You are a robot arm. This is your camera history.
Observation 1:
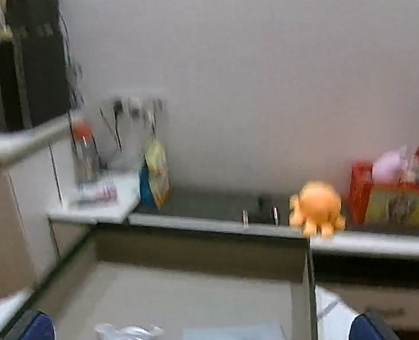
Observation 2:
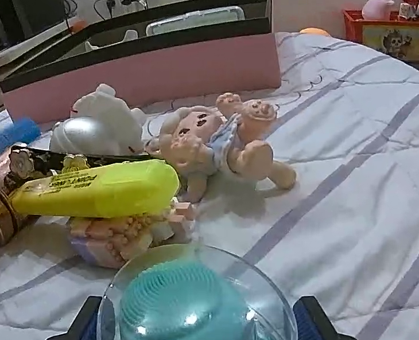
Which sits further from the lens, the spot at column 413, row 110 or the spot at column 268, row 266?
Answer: the spot at column 413, row 110
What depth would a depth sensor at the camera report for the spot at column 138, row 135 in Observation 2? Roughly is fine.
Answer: 0.23 meters
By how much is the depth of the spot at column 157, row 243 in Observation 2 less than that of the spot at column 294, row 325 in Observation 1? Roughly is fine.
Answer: 0.18 meters
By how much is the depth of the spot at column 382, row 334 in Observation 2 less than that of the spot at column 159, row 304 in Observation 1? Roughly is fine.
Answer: 0.28 meters
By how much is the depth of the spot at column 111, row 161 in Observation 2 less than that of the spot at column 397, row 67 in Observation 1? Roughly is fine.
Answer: 0.96 meters
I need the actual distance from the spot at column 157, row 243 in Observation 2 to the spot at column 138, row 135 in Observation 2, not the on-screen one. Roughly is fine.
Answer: 0.10 meters
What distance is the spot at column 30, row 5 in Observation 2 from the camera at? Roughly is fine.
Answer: 1.14 meters
